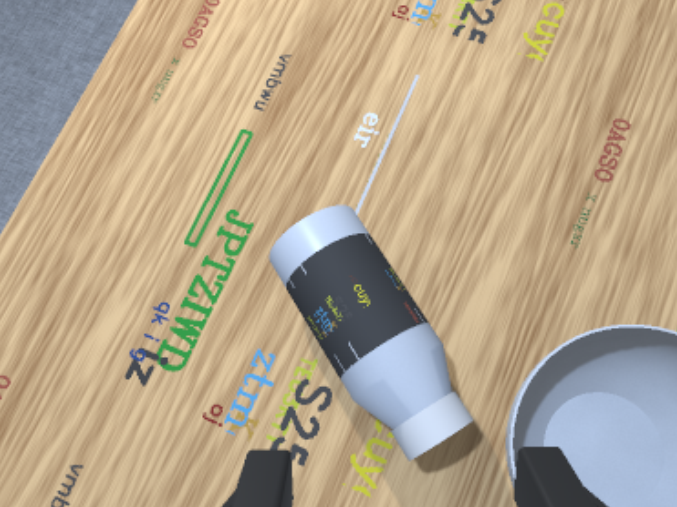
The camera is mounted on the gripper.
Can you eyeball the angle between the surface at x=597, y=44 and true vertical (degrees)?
90

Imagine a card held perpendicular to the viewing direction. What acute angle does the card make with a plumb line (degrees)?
70

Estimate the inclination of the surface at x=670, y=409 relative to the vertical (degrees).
46

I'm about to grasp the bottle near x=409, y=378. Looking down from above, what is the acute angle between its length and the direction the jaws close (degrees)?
59

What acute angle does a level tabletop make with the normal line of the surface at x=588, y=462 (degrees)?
90

